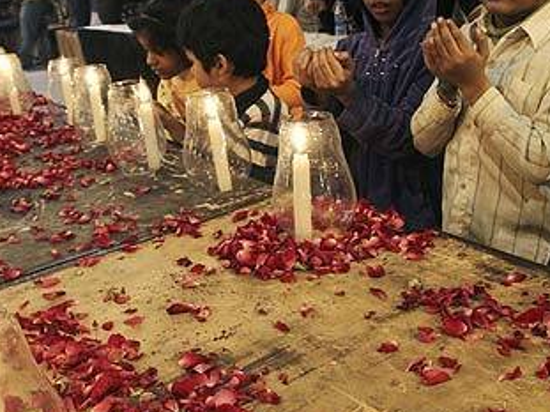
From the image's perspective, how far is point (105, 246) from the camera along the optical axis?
162cm

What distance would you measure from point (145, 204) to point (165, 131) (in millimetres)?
461

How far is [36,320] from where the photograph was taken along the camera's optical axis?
4.27ft

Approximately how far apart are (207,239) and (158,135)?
654 mm

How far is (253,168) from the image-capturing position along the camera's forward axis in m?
2.09

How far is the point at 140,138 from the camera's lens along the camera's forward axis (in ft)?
6.93

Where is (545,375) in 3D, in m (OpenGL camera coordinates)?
(0.37, -0.23, -0.98)

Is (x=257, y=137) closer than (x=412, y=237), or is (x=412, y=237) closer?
(x=412, y=237)

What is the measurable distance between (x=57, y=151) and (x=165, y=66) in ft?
2.21

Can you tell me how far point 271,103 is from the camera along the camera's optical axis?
95.4 inches

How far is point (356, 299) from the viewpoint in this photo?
4.11 feet

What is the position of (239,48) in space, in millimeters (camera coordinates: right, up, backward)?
(-111, 501, -2339)

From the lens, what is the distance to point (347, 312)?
1.21 m

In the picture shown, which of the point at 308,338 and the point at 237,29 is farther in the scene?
the point at 237,29

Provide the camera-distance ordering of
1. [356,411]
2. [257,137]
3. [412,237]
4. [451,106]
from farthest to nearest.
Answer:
[257,137] > [451,106] > [412,237] > [356,411]

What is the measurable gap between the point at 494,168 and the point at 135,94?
990mm

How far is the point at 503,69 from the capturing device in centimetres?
182

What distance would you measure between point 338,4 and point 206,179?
398cm

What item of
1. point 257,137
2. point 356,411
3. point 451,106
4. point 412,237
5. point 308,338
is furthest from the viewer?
point 257,137

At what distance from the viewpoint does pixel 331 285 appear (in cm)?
131

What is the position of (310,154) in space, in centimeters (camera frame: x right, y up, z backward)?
(7, 10, -143)

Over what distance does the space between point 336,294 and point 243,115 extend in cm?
121

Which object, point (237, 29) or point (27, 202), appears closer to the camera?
point (27, 202)
